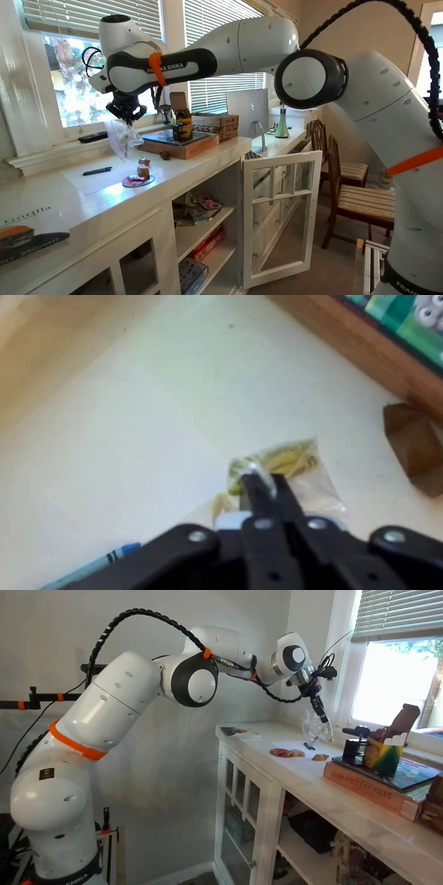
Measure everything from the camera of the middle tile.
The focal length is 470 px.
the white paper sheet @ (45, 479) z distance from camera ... 0.34 m
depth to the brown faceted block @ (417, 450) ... 0.29 m
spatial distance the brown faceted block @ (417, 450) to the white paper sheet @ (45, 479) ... 0.25 m
